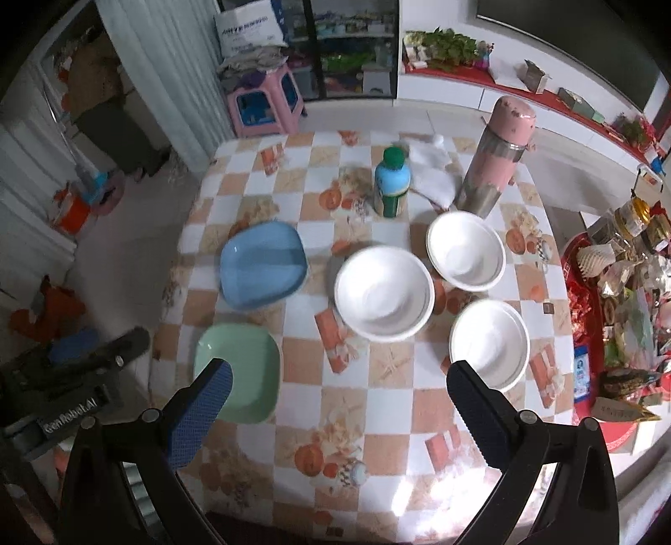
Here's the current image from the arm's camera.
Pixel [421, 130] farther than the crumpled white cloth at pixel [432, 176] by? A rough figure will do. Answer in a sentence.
It's 0.85 meters farther away.
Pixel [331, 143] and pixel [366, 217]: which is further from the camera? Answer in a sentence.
That would be pixel [331, 143].
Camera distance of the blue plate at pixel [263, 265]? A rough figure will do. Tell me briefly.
Maybe 0.41 meters.
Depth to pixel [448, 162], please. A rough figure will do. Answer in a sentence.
That's 0.44 meters.
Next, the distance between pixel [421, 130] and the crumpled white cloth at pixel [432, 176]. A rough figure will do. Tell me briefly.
Around 1.15 meters.
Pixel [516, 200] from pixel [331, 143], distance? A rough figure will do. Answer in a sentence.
It's about 0.40 meters.
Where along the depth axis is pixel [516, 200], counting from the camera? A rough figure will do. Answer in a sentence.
The camera is 0.41 meters from pixel [516, 200].
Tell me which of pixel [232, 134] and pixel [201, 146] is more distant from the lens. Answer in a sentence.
Pixel [232, 134] is more distant.
